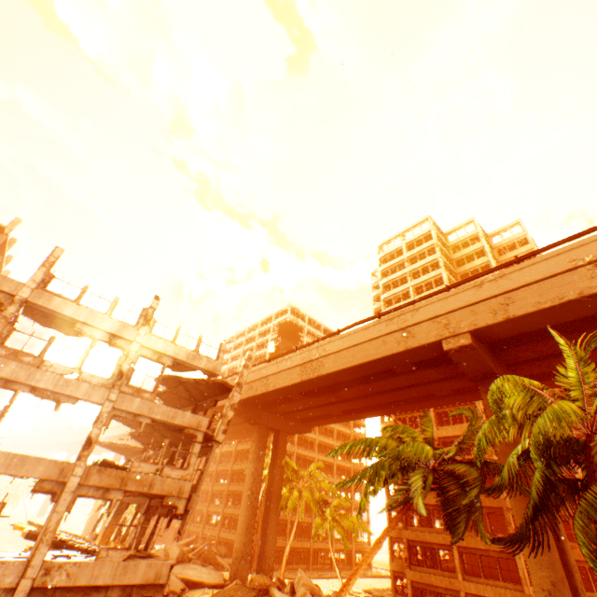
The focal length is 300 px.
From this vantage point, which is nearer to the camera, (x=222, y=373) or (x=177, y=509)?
(x=177, y=509)

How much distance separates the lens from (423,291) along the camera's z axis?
45594 millimetres

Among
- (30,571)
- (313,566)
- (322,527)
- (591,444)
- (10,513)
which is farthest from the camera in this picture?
(10,513)

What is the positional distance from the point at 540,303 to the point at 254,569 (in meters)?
44.9

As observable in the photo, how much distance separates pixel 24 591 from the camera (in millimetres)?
9930

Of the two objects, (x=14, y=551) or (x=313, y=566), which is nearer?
(x=14, y=551)

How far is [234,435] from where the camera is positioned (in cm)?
4669

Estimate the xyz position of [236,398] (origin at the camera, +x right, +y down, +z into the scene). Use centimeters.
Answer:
(-384, 621, 1850)

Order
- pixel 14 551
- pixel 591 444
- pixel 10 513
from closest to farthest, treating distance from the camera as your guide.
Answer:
pixel 591 444, pixel 14 551, pixel 10 513

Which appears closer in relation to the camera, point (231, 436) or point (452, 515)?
point (452, 515)

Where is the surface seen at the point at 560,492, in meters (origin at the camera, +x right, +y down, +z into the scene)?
(8.13, 6.01, 9.27)

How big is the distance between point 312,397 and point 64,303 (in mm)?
21829

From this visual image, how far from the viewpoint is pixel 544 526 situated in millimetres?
9672

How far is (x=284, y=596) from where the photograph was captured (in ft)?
51.0

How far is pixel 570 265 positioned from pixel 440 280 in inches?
1153

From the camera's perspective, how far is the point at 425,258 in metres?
45.2

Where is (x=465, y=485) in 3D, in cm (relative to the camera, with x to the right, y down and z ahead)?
(625, 702, 1120)

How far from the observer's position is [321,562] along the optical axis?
5203cm

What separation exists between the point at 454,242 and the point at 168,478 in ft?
164

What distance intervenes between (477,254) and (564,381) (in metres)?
42.2

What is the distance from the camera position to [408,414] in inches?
1409

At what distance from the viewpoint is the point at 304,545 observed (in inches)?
1736

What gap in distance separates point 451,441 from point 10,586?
37047 millimetres
